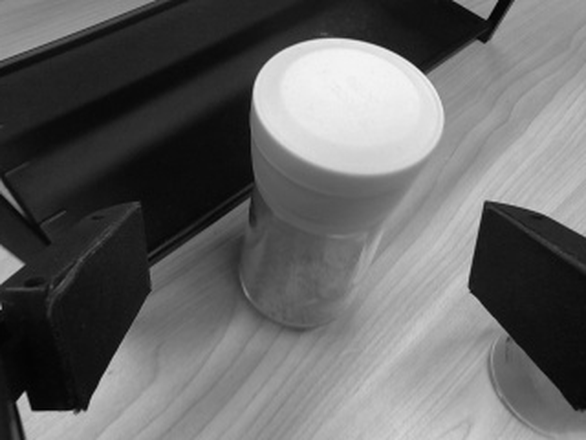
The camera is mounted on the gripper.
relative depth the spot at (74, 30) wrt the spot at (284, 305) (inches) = 6
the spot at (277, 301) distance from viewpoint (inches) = 8
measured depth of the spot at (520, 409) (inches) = 8
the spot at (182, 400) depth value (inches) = 8
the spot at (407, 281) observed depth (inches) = 9
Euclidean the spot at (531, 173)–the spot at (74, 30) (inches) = 16
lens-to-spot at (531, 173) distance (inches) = 12
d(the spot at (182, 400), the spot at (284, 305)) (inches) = 3
